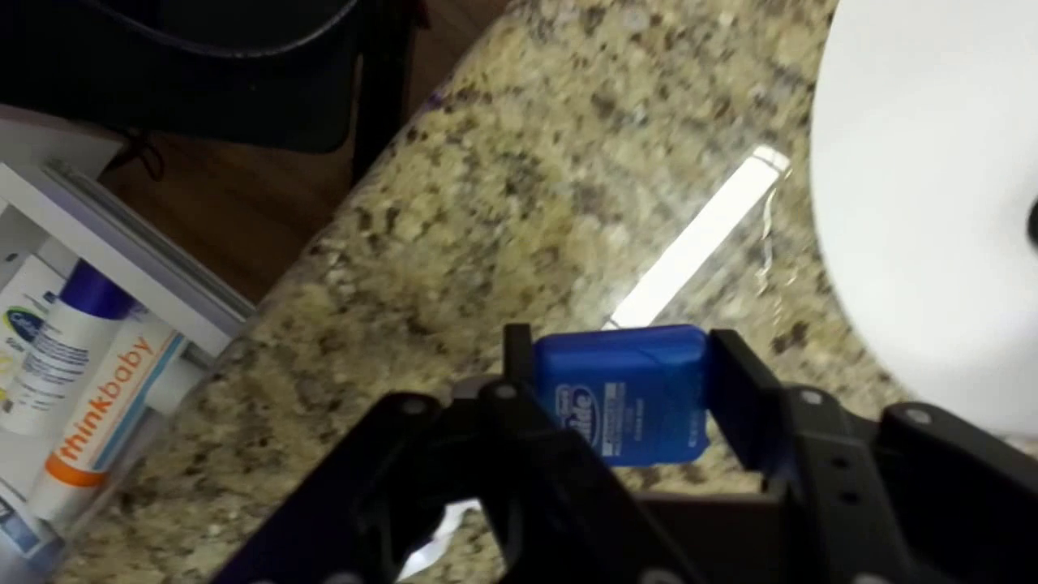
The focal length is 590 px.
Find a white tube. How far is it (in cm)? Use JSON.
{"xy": [149, 345], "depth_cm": 37.5}
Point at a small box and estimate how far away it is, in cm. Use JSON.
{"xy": [30, 290], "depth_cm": 38.3}
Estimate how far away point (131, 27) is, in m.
0.347
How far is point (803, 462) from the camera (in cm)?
9.8
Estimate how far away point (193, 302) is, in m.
0.354
